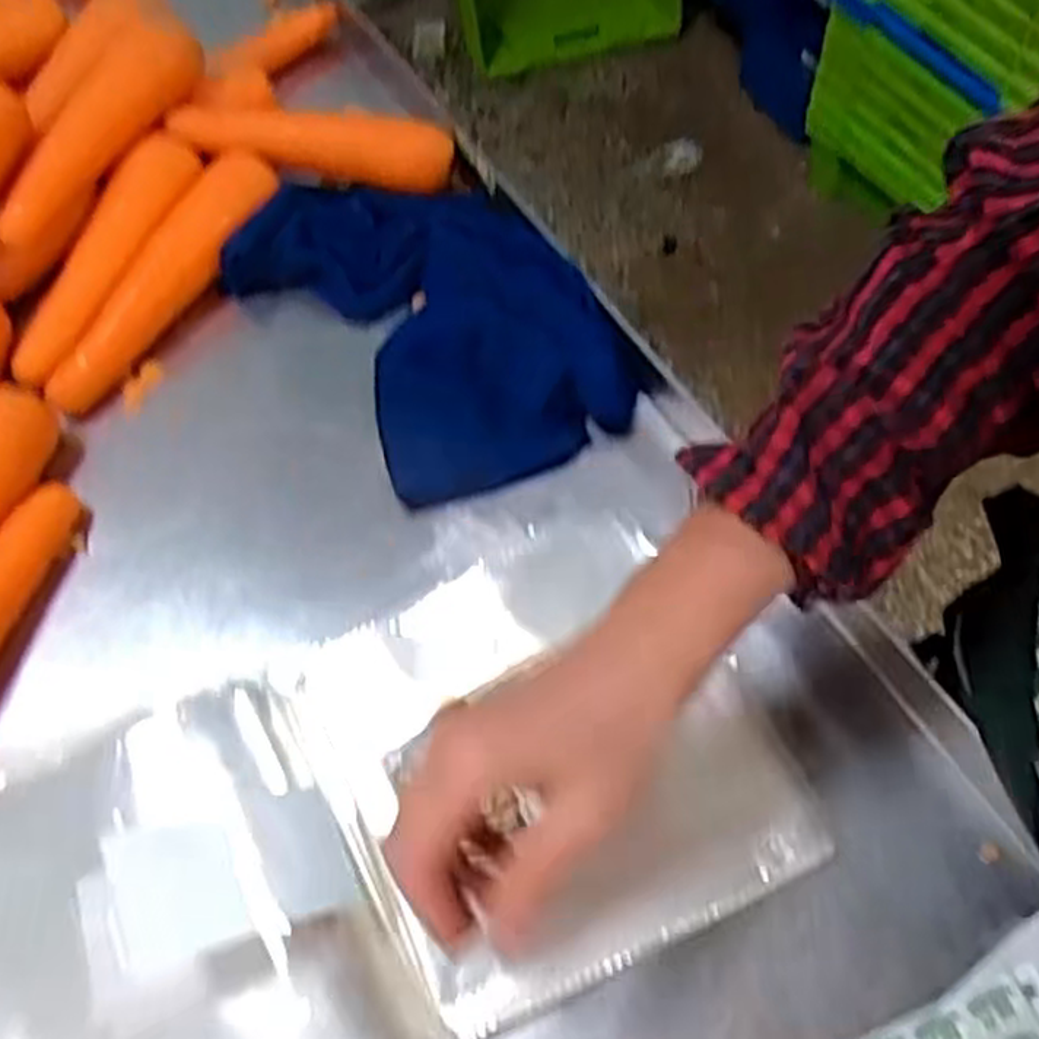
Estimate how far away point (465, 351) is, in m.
0.652
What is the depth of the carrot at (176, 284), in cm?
71.6
